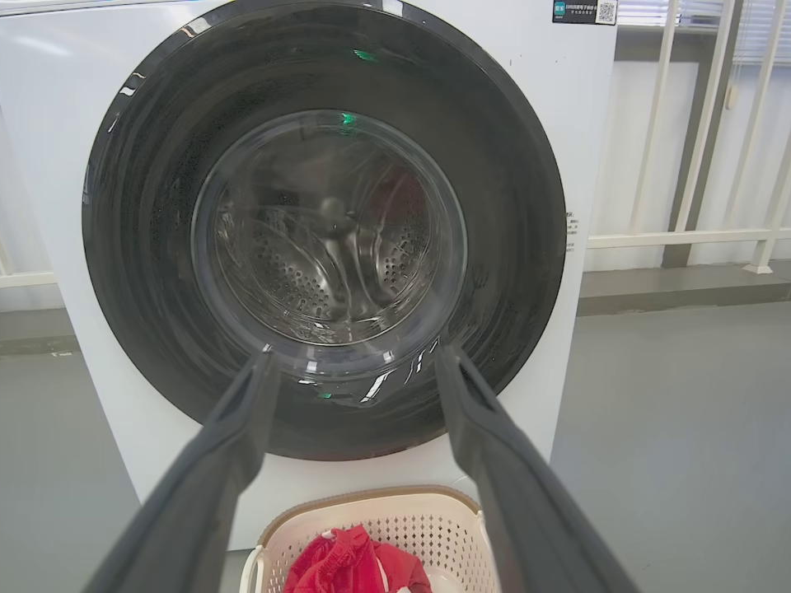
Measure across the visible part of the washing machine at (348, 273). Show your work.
Real span ≈ 56.7 cm
Opposite edges: (56, 273), (581, 273)
Apparent span = 581 - 56 = 525 px
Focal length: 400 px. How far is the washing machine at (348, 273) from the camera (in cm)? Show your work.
Depth = focal length * real span / apparent span = 400 * 56.7 / 525 = 43.2 cm
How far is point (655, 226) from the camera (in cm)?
138.6
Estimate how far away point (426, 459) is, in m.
0.537
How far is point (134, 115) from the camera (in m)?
0.336
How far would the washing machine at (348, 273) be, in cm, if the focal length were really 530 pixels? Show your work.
Depth = focal length * real span / apparent span = 530 * 56.7 / 525 = 57.2 cm
